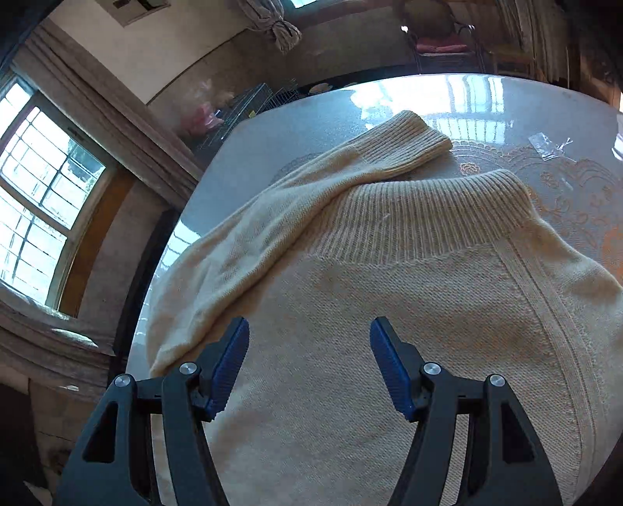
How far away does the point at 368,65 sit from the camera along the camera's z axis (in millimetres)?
1606

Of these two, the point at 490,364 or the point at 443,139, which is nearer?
the point at 490,364

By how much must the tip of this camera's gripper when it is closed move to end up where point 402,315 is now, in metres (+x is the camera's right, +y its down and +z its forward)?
(0.078, 0.010, 0.057)

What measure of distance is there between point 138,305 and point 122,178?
2.877 feet

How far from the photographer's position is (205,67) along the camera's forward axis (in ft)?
5.099

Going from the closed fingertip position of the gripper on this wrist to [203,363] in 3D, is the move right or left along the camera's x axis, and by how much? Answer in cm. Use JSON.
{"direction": "left", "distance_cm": 4.0}

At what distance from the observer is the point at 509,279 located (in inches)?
5.95

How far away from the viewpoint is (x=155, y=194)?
138.8 cm

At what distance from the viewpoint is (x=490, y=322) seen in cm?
14.6

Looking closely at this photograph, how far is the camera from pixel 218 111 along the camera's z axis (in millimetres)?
1594

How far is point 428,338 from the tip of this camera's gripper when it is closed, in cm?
10.7

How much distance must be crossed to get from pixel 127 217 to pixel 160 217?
0.844 ft

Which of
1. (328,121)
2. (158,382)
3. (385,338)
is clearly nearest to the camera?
(158,382)

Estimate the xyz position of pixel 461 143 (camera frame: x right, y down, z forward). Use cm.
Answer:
(21.2, -16.2, 25.1)

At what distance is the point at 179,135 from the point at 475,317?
6.414 feet

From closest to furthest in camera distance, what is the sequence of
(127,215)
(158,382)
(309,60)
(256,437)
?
(158,382)
(256,437)
(127,215)
(309,60)

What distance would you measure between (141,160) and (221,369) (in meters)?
1.606

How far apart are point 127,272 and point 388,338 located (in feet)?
5.587

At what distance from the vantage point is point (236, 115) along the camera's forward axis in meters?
1.514

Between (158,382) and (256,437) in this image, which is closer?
(158,382)

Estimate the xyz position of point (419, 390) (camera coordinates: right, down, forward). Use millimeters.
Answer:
(38, 44, 65)

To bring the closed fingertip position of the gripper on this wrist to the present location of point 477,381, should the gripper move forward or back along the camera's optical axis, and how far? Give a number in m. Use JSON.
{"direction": "back", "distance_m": 0.066}

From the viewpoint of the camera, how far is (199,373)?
70 millimetres

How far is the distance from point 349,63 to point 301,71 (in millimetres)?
490

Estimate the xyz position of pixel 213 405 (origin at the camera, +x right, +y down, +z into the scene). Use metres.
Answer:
(-0.031, 0.047, 0.063)

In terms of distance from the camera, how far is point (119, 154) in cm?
100.4

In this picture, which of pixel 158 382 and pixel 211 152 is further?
pixel 211 152
